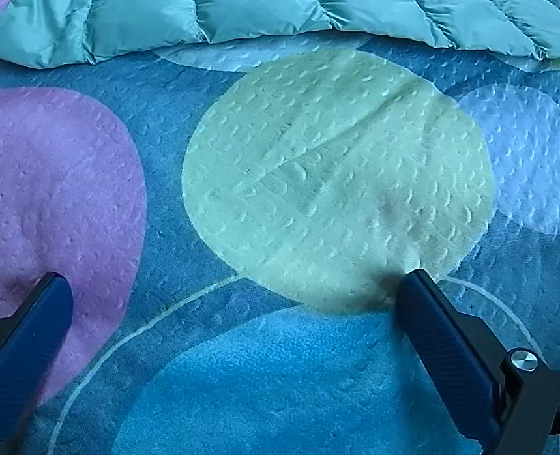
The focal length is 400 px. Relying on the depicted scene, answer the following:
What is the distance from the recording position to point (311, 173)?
0.12 m

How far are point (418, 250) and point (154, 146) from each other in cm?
9.1

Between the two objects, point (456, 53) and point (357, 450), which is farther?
point (456, 53)

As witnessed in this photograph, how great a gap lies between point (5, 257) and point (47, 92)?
77mm

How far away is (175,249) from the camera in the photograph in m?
0.11

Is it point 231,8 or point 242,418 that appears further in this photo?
point 231,8

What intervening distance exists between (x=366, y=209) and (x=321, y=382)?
5.3 cm

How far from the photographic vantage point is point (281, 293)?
0.351ft

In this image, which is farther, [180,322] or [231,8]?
[231,8]

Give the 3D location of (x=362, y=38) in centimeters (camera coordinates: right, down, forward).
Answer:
(3.8, -8.1, 15.9)

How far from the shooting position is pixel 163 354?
96 mm

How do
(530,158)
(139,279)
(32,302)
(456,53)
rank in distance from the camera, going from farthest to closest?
(456,53) → (530,158) → (139,279) → (32,302)

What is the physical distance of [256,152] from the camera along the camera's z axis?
0.13m

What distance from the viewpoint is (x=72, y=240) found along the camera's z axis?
10.9 centimetres

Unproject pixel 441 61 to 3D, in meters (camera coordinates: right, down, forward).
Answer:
(0.074, -0.071, 0.158)

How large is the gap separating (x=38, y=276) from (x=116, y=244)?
0.085ft

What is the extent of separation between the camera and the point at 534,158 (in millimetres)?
134

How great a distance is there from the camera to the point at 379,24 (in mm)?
144

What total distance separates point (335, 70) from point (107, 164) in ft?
0.30

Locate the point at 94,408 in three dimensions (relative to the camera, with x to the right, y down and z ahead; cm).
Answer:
(-4.5, 4.8, 8.8)

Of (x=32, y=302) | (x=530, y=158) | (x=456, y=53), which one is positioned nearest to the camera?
(x=32, y=302)

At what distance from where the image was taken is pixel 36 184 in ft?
0.38

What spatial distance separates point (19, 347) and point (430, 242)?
0.11m
